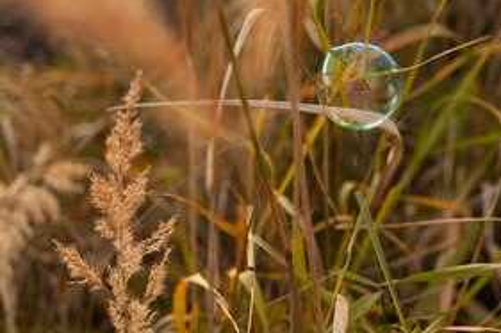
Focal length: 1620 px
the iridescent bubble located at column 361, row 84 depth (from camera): 27.1 inches
